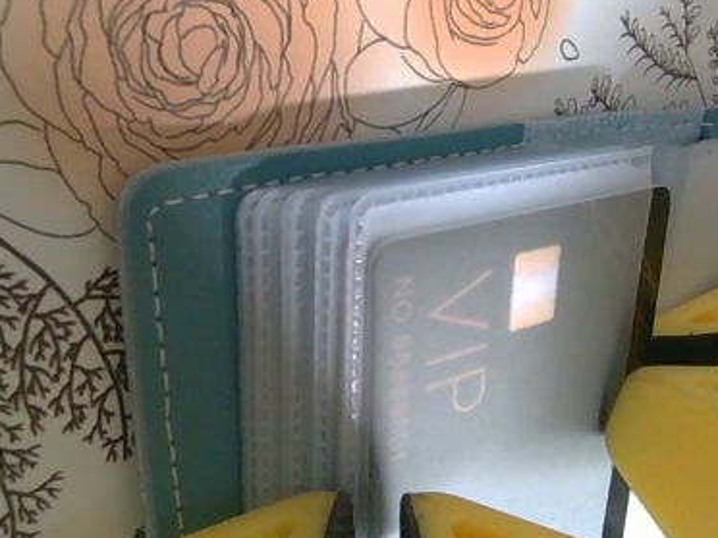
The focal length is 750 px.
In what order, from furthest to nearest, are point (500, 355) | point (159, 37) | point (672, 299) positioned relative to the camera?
point (672, 299), point (500, 355), point (159, 37)

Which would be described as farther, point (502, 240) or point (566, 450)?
point (566, 450)

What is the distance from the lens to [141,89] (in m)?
0.075

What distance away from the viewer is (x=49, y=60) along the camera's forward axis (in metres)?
0.069

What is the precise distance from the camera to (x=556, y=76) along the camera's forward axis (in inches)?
4.39

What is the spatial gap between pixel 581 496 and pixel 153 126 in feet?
0.296

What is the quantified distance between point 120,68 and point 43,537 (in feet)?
0.171

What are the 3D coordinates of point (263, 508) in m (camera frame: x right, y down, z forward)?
(-0.011, 0.027, 0.085)

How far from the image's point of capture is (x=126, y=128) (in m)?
0.075

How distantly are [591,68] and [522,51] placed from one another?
0.055ft

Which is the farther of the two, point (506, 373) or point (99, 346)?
point (506, 373)

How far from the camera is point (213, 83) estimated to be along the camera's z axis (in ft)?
0.261

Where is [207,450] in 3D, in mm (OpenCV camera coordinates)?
(-17, 21, 86)

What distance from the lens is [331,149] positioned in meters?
0.087

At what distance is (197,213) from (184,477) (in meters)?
0.031

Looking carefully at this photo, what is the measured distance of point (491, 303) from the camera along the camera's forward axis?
3.78 inches

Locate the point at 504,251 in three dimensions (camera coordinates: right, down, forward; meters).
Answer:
(0.018, -0.002, 0.095)

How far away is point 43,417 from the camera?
0.080 m

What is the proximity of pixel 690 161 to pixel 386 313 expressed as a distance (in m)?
0.063

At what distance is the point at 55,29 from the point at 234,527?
52 mm

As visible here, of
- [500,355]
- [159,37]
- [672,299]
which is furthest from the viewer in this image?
[672,299]

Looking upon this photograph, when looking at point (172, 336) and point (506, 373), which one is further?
point (506, 373)

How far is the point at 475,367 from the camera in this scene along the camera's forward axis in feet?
0.322
